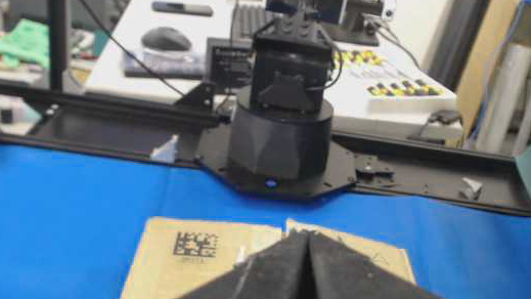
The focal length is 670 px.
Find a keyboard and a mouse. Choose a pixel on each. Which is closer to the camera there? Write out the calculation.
Keyboard: at (251, 16), depth ≈ 149.5 cm
Mouse: at (165, 39), depth ≈ 124.6 cm
Comparison: 124.6 < 149.5
Closer to the camera: mouse
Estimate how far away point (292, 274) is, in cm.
11.7
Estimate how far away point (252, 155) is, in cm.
78.7
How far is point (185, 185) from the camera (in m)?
0.781
